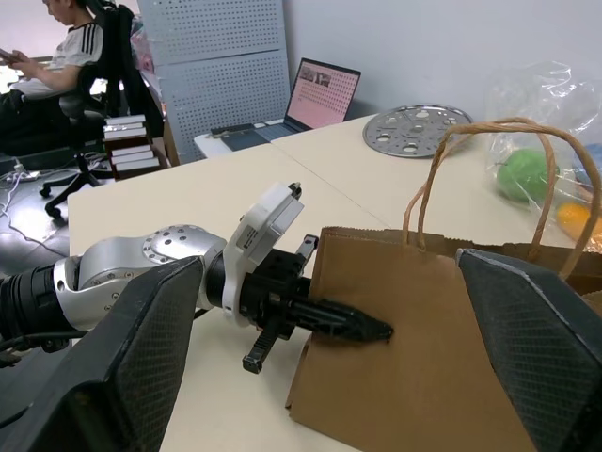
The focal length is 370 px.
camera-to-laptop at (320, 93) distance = 1105 mm.
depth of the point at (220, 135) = 1162 mm.
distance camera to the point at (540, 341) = 69 mm.
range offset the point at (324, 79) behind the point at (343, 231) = 831 mm.
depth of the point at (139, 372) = 65 mm.
